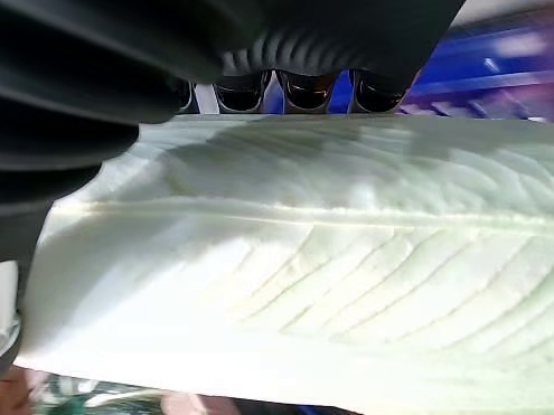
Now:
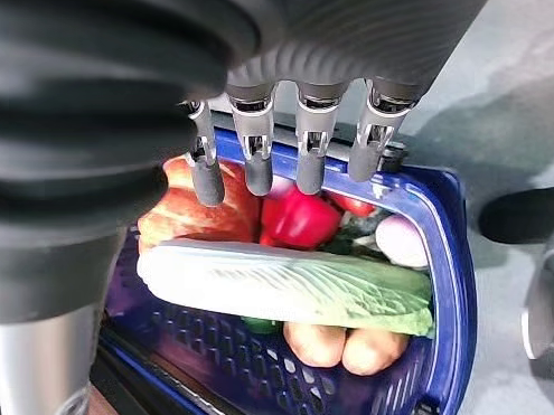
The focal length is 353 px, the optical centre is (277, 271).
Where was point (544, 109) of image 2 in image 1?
out of view
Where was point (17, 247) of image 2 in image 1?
moved
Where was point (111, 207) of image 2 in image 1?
on the gripper
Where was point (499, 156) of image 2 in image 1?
out of view
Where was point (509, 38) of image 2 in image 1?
out of view
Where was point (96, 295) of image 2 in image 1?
on the gripper
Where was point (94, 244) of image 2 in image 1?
on the gripper
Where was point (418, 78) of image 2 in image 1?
on the gripper
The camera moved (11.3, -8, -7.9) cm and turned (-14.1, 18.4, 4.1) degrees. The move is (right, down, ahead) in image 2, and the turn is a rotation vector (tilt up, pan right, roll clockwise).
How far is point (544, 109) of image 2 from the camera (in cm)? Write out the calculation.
In image 1: out of view, so can't triangulate
Depth by eye ≈ 47.5 cm
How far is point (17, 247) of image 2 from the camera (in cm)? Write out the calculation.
In image 1: it moved, so can't triangulate
Depth by eye ≈ 5.2 cm
